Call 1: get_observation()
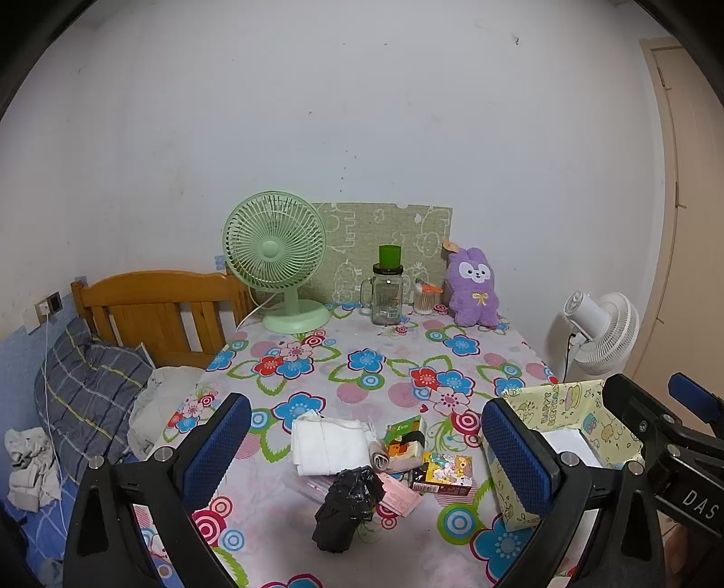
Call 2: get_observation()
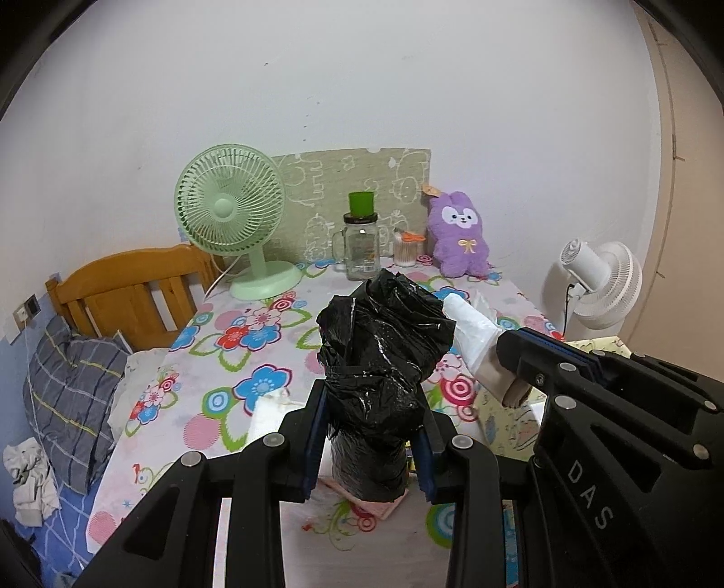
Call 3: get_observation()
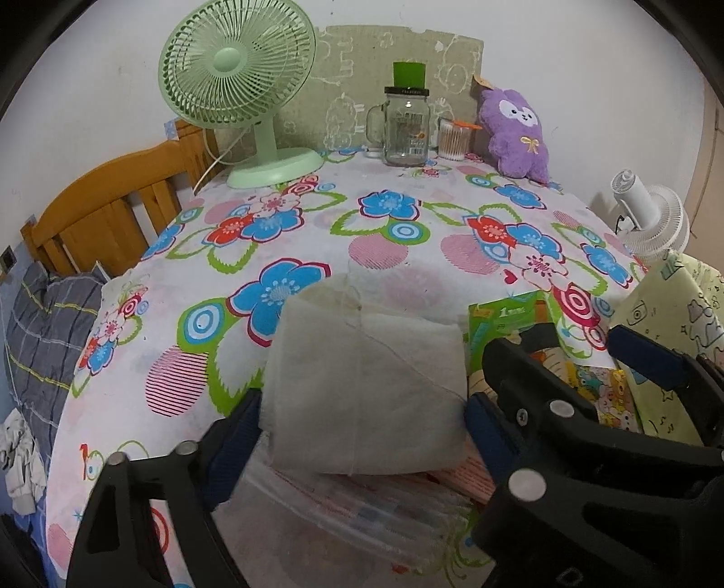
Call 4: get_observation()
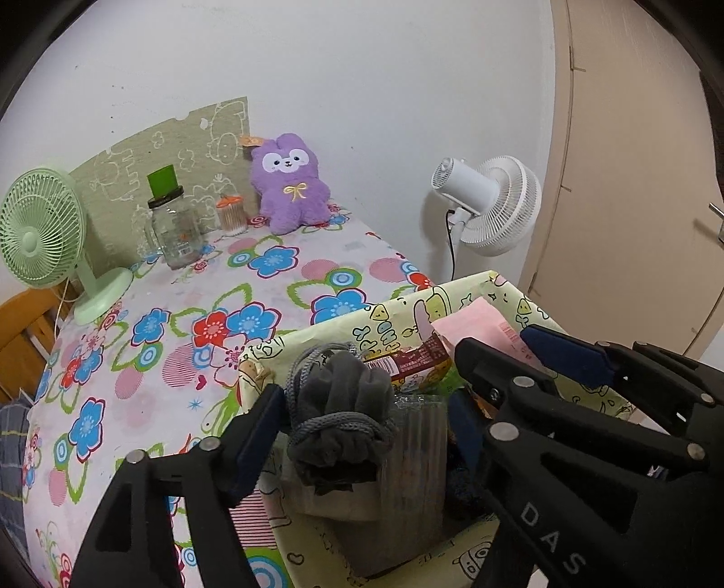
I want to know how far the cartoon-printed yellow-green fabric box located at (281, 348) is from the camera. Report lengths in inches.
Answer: 6.1 in.
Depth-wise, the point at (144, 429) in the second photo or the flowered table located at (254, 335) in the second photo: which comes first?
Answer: The point at (144, 429) in the second photo.
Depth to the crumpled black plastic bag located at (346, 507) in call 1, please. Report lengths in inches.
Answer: 8.7 in.
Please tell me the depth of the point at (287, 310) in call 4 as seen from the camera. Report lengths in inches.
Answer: 12.8 in.
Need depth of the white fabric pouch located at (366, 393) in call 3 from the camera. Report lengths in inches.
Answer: 3.9 in.
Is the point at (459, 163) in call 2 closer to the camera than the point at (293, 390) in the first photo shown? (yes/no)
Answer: No.
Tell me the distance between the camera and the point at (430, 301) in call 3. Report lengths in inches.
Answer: 8.0 in.
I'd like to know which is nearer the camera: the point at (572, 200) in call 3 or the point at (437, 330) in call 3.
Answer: The point at (437, 330) in call 3.
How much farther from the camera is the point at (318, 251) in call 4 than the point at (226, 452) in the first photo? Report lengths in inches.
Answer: 13.6 in.
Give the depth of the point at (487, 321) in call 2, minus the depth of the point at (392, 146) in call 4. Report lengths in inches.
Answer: -18.0 in.
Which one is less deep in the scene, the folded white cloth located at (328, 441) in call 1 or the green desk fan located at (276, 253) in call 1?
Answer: The folded white cloth.
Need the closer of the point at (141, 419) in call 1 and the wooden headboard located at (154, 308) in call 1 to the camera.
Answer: The point at (141, 419) in call 1.
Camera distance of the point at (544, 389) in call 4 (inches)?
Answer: 2.8 in.
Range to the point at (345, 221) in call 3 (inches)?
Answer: 11.2 in.
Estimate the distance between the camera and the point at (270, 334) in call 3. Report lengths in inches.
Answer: 7.3 in.
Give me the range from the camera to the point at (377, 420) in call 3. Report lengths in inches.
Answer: 3.8 in.
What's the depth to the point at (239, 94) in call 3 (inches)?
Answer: 9.4 in.
